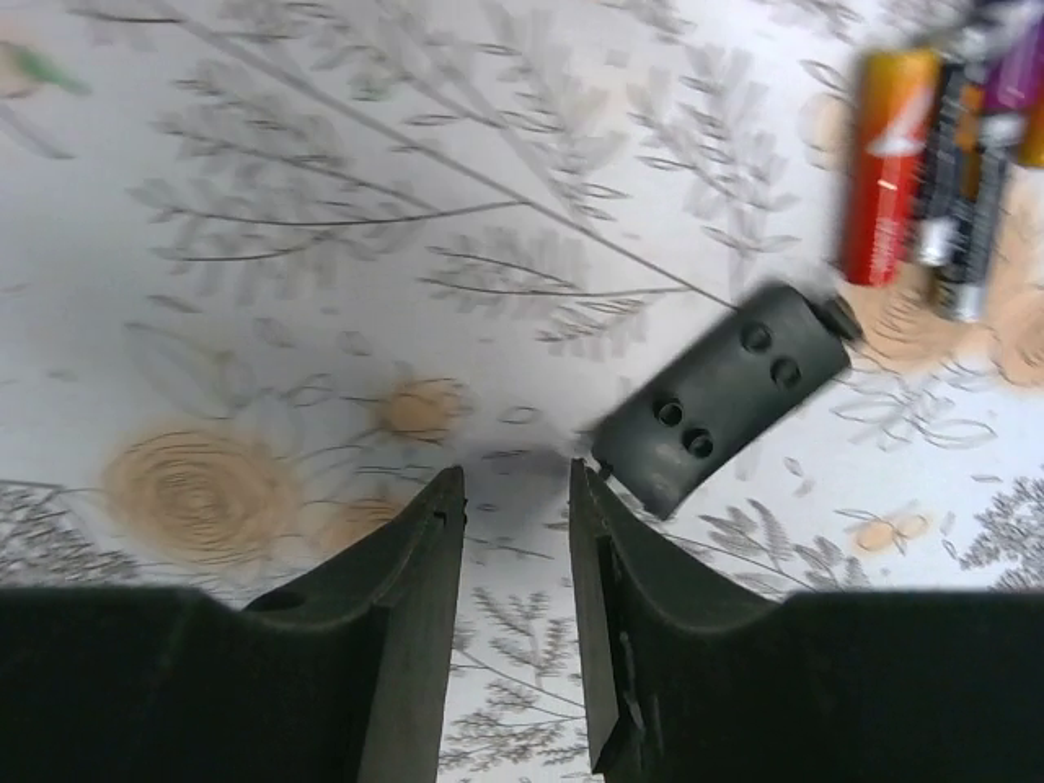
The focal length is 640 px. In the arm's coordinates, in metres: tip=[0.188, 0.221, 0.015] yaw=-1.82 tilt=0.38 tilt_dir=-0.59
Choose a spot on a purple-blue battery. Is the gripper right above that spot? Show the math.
Purple-blue battery: at (1013, 85)
Spot straight below the gripper: (514, 471)
Gap right in the image: about 0.088 m
Gap up in the image: about 0.083 m
Image right, in the arm's axes = (cos(yaw), sin(yaw)) = (cos(-1.82), sin(-1.82)) = (-0.247, -0.969)
Image up, in the arm's axes = (-sin(yaw), cos(yaw)) = (0.969, -0.247)
Move = gap right * image right + gap up * image up = 0.088 * (-0.247, -0.969) + 0.083 * (0.969, -0.247) = (0.059, -0.106) m
New position = tip + move = (0.188, 0.221) + (0.059, -0.106) = (0.247, 0.115) m
Distance to move = sqrt(0.059^2 + (-0.106)^2) = 0.121 m
Lined up (within 0.02 m)? 0.121 >= 0.02, so no
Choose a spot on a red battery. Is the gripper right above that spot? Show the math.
Red battery: at (901, 80)
Spot straight below the gripper: (514, 471)
Gap right in the image: about 0.067 m
Gap up in the image: about 0.084 m
Image right, in the arm's axes = (cos(yaw), sin(yaw)) = (cos(-1.82), sin(-1.82)) = (-0.247, -0.969)
Image up, in the arm's axes = (-sin(yaw), cos(yaw)) = (0.969, -0.247)
Move = gap right * image right + gap up * image up = 0.067 * (-0.247, -0.969) + 0.084 * (0.969, -0.247) = (0.065, -0.086) m
New position = tip + move = (0.188, 0.221) + (0.065, -0.086) = (0.253, 0.135) m
Distance to move = sqrt(0.065^2 + (-0.086)^2) = 0.108 m
Lined up (within 0.02 m)? 0.108 >= 0.02, so no
